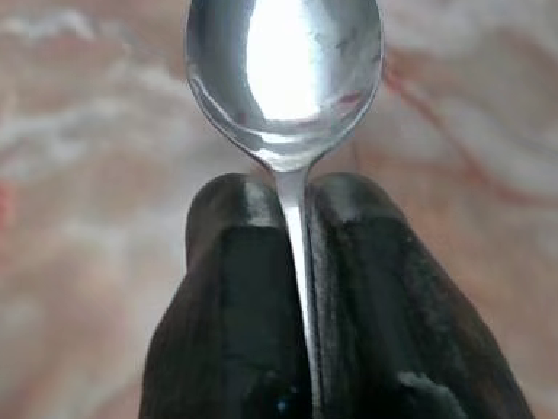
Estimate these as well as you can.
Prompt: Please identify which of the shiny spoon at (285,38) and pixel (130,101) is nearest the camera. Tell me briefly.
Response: Looks like the shiny spoon at (285,38).

